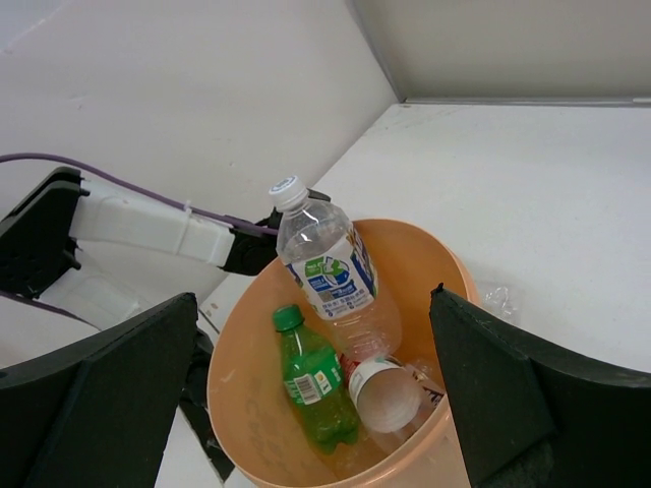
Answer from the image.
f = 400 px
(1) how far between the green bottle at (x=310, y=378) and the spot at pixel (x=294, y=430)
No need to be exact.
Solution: 6 cm.
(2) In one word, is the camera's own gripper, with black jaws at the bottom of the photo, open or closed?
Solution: Open
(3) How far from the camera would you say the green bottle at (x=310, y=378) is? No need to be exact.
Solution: 40 cm.
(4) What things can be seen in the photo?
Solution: Orange bin, plastic bottles, cup, robot arm, white surface
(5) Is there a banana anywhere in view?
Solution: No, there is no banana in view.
